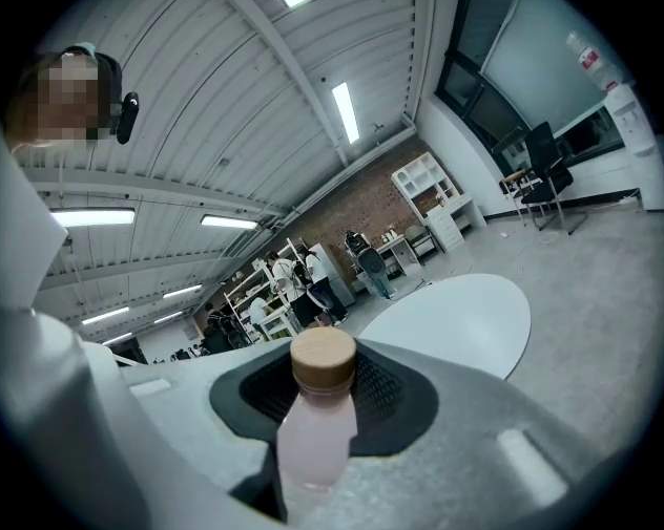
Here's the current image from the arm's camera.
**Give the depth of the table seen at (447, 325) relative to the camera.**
That's 0.33 metres.

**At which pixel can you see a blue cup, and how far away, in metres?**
I'd need a view that shows the blue cup, and this one doesn't.

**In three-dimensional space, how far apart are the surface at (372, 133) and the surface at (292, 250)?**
Looks like 3.25 metres.

